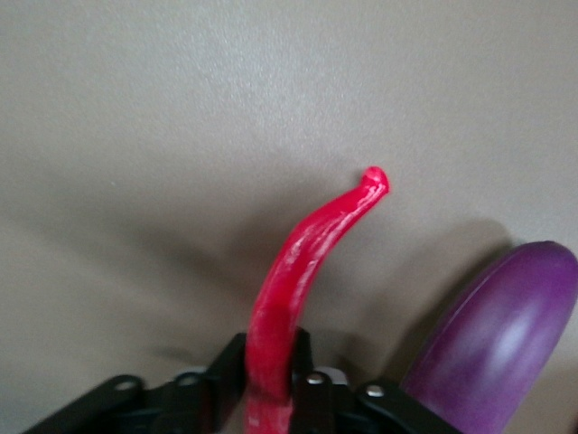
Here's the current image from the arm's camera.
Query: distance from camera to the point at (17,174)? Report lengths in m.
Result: The depth is 0.129 m.
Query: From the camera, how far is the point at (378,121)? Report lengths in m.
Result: Estimated at 0.139 m.
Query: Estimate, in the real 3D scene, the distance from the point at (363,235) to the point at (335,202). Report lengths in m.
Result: 0.022 m
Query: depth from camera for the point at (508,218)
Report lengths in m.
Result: The camera is 0.151 m from the point at (508,218).
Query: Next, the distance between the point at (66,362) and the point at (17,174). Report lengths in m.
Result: It's about 0.078 m.
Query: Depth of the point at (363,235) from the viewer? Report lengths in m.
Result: 0.147 m, roughly.
